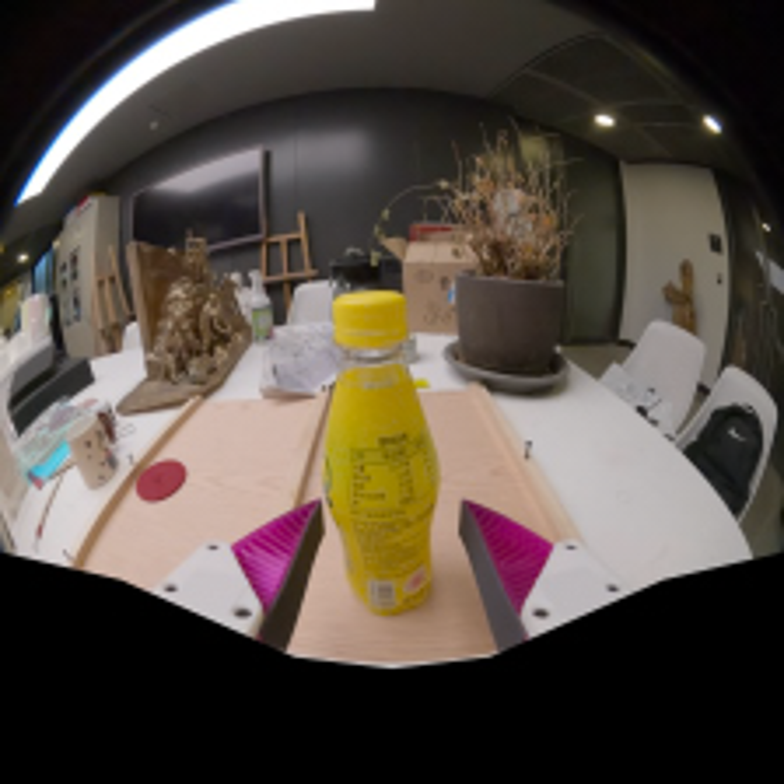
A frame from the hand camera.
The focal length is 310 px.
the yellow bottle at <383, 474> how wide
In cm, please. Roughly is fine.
about 5 centimeters
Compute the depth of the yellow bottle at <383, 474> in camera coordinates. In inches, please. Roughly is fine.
about 5 inches
